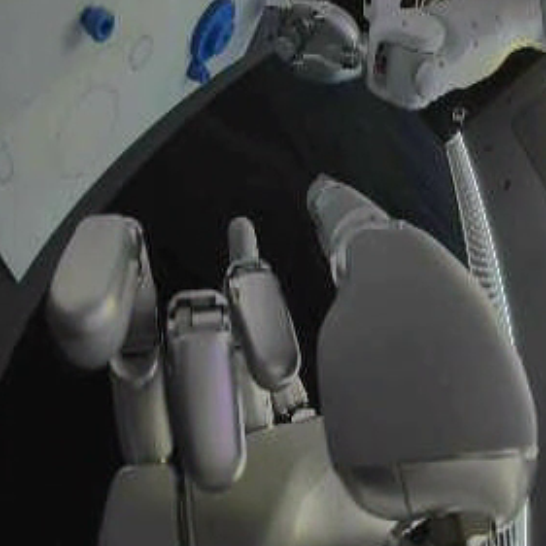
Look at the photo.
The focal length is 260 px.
**Question:** Which one is closer to the lens, the spot at pixel 510,210 or the spot at pixel 517,317, in this image?
**Answer:** The spot at pixel 517,317.

**Question:** What's the 3D distance the spot at pixel 517,317 to the spot at pixel 541,115?
**Answer:** 1.48 meters.

**Question:** Am I right that the spot at pixel 492,160 is closer to the camera than the spot at pixel 119,115, or not? Answer yes or no.
**Answer:** No.

**Question:** Kindly provide the distance between the spot at pixel 492,160 and the spot at pixel 119,115.
**Answer:** 2.68 meters.

**Question:** What's the camera depth reading for the spot at pixel 510,170?
**Answer:** 1.50 meters.

